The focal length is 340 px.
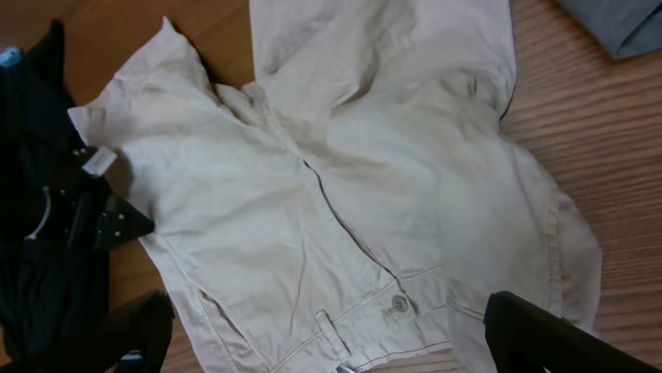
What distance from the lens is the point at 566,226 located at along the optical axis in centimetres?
19.9

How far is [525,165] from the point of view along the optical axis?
0.207m

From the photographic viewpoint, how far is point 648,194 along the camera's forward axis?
9.89 inches

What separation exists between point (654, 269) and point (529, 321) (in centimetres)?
27.1

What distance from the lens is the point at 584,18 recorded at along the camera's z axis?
239 mm

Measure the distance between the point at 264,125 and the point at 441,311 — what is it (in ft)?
0.890

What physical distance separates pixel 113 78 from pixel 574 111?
0.579 metres

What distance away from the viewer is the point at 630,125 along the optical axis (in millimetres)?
254

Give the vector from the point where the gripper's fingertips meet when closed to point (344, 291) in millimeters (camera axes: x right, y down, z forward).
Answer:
(18, 80, 267)

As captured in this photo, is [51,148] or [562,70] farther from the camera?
[51,148]

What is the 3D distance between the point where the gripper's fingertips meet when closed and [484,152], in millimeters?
168

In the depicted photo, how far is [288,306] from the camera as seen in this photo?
0.393 metres

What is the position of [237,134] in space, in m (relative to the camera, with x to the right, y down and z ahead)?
(-0.109, -0.061, 0.404)

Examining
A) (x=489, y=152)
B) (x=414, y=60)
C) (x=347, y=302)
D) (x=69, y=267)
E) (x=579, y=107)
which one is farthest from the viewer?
(x=69, y=267)

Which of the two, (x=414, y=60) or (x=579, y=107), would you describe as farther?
(x=414, y=60)

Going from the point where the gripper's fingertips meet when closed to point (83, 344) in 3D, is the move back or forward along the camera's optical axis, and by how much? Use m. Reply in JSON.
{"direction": "back", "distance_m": 0.032}

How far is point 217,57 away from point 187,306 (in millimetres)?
336

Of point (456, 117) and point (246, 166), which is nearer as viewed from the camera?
point (456, 117)

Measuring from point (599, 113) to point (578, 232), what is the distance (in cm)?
12.3

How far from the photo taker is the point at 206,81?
40.5 cm

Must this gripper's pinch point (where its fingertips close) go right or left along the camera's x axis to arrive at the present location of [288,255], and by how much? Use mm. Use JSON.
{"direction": "left", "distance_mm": 46}

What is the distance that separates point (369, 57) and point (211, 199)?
0.857 ft

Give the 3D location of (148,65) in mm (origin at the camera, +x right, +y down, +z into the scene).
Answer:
(-255, -169, 472)

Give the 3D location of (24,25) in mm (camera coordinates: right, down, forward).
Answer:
(-537, -282, 589)

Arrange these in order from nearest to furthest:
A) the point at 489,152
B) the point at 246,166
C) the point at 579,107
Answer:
the point at 489,152
the point at 579,107
the point at 246,166

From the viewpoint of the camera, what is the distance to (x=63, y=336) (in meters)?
0.550

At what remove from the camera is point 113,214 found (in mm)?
397
